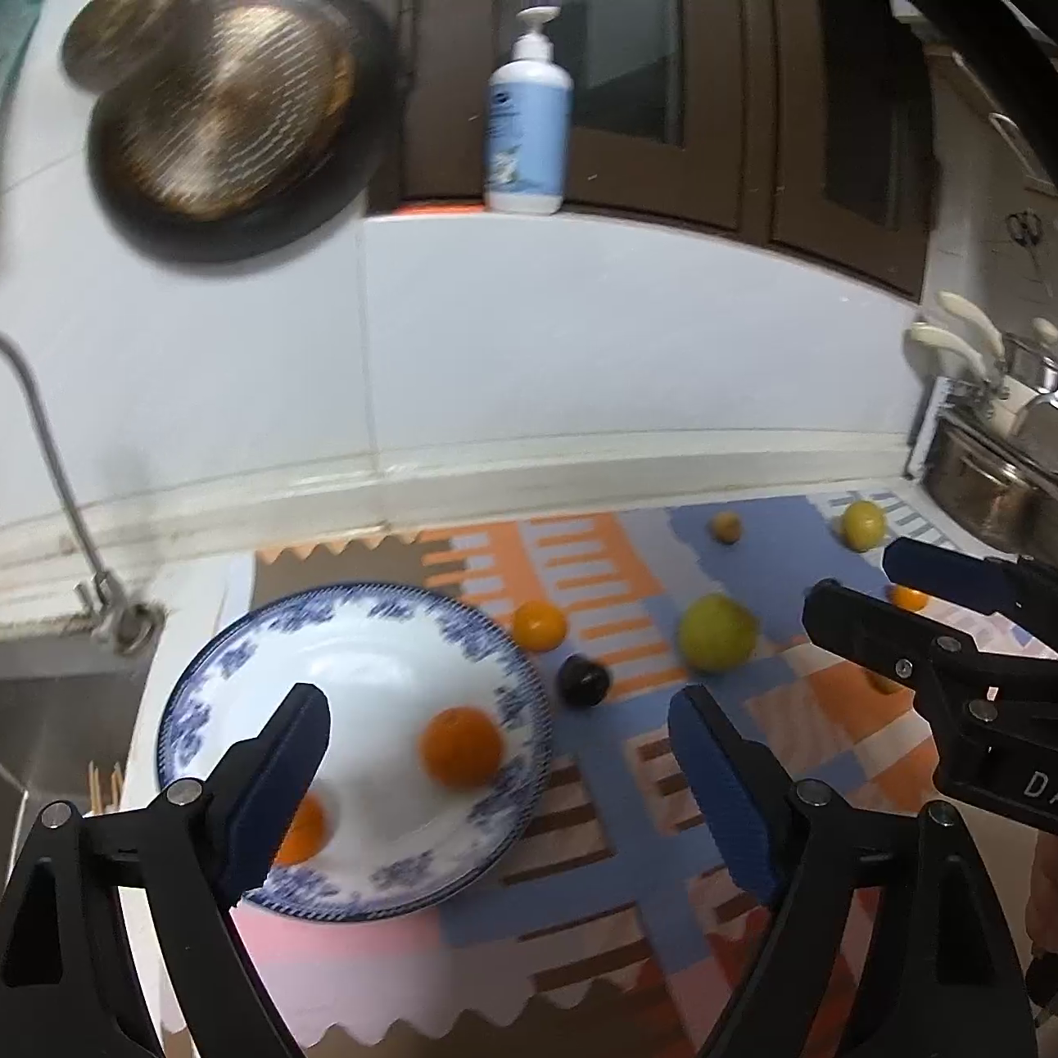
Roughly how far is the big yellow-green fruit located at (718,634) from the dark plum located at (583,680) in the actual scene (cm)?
8.4 centimetres

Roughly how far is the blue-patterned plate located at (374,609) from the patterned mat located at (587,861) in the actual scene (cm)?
20.1 centimetres

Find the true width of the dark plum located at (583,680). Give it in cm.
3.0 centimetres

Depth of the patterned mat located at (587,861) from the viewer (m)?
0.199 metres

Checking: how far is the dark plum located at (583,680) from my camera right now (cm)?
26.5 centimetres

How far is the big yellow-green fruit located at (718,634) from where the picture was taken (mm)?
269 millimetres

